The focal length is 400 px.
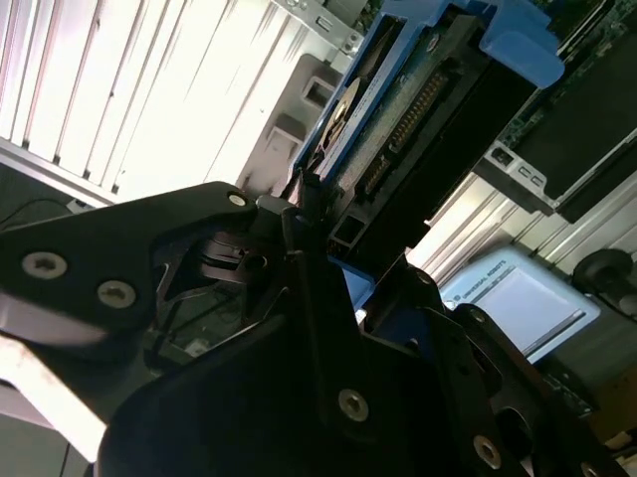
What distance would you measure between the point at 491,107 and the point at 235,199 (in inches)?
2.81

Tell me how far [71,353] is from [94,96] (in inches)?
20.12

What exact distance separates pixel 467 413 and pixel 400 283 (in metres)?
0.052

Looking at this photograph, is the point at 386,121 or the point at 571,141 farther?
the point at 571,141

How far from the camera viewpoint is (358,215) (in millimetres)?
119

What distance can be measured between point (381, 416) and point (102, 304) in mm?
50

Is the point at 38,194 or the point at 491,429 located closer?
the point at 491,429

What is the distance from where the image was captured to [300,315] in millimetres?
81

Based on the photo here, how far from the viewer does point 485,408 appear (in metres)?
0.080

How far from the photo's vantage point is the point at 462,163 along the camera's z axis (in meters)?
0.108

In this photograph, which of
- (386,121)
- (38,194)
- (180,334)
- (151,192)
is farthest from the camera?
(180,334)

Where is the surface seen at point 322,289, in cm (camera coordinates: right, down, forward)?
(0.1, 1.2, 8.7)

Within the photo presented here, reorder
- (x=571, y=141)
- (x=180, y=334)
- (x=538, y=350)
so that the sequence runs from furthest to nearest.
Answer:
(x=180, y=334) → (x=538, y=350) → (x=571, y=141)

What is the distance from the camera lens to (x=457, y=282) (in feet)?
1.864

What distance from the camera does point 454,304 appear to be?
1.933ft

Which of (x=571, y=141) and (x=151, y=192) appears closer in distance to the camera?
(x=571, y=141)

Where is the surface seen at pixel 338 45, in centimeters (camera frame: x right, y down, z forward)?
(1.6, -13.8, 28.3)

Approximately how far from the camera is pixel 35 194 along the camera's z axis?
1.471 m

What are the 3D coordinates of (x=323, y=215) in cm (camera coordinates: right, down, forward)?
(0.2, -0.7, 12.9)

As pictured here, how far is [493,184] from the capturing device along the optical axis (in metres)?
0.372

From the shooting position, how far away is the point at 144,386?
60 millimetres

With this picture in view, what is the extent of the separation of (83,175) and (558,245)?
26.75 inches

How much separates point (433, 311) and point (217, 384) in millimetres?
64
